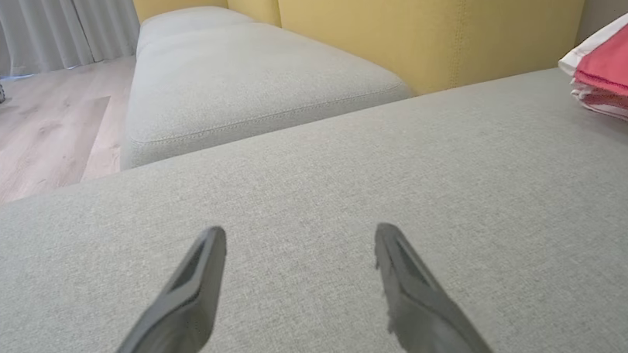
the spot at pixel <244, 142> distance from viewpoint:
45.8 cm
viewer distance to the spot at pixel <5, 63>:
311.8 cm
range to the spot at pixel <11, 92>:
263.7 cm
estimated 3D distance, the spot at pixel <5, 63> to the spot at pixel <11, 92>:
76.2 cm
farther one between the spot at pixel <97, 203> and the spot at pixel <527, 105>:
The spot at pixel <527, 105>
